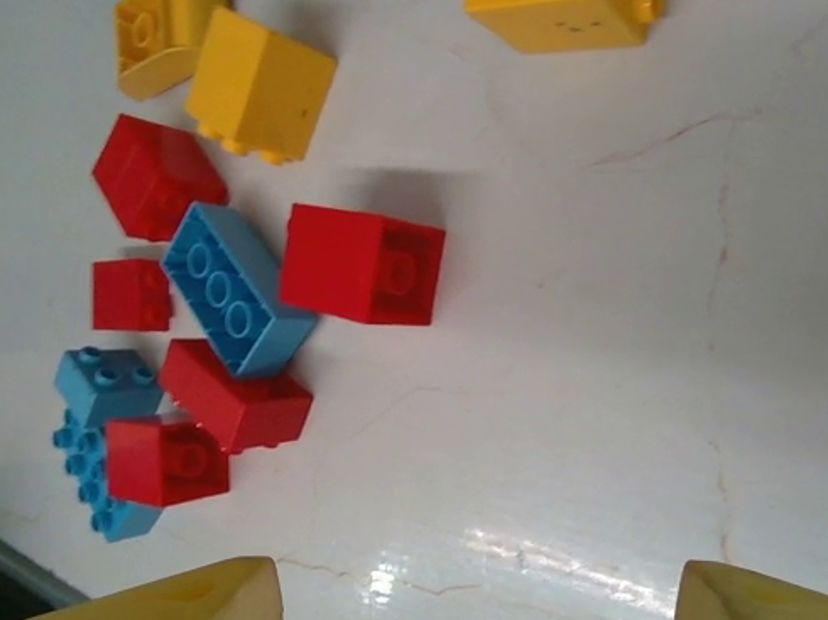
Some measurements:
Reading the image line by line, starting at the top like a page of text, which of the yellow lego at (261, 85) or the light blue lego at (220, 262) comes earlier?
The yellow lego

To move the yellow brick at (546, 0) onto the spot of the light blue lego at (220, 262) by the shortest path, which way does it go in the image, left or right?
Left

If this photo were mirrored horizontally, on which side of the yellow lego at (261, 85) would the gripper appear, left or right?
Left

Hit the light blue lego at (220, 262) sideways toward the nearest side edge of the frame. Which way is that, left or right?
Left

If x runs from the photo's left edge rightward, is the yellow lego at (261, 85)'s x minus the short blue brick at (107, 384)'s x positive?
Yes

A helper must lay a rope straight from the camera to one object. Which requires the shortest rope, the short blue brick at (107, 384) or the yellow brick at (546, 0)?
The yellow brick

